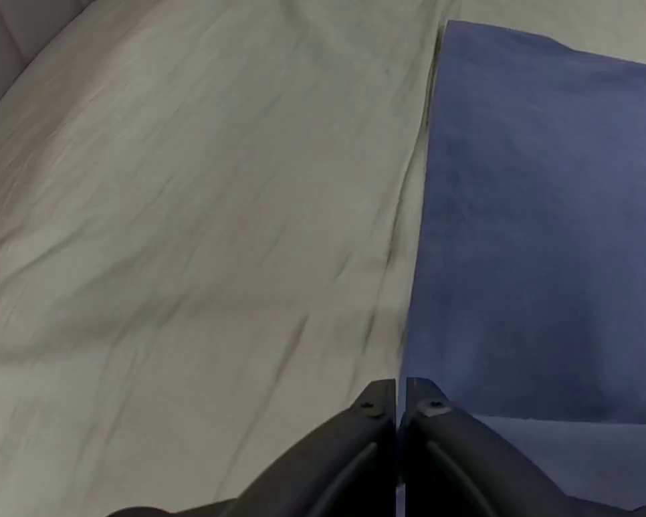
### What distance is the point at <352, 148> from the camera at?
23.9cm

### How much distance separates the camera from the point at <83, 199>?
25.4cm

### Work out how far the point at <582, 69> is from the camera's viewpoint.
25.7cm

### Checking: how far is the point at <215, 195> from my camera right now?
23.6cm

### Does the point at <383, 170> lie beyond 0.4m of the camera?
no

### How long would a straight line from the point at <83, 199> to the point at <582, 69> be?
43.1cm

